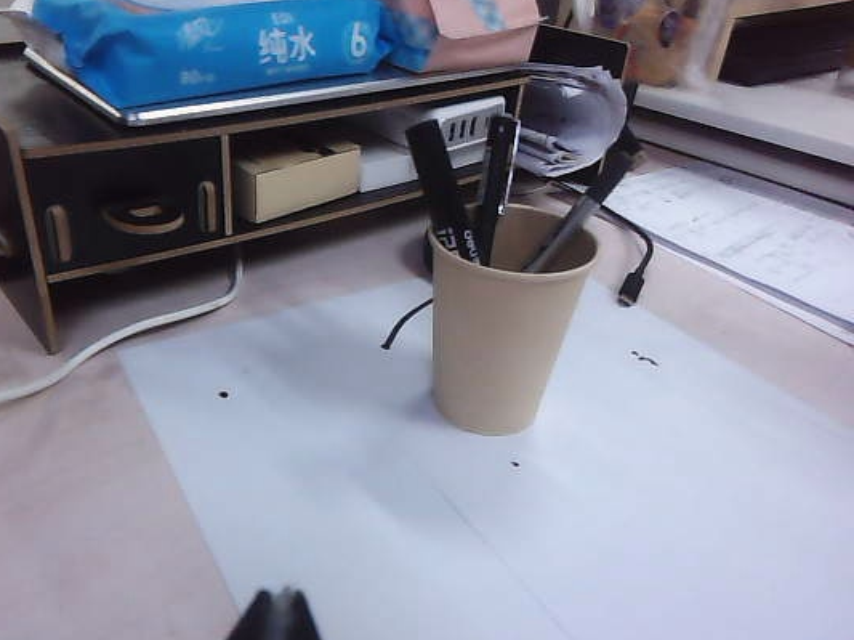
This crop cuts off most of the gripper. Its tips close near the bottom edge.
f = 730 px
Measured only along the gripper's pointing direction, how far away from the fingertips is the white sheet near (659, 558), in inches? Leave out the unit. 6
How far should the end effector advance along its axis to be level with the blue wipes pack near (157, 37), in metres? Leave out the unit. 0.31
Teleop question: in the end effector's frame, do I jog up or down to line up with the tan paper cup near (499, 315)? down
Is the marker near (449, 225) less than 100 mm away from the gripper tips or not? no
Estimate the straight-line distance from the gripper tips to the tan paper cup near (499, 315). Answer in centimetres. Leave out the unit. 23
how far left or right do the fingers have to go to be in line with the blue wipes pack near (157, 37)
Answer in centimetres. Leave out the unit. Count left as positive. +9
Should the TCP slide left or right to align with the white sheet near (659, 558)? right
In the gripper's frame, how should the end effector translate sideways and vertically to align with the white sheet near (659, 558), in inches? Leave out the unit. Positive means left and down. [-5, +6]
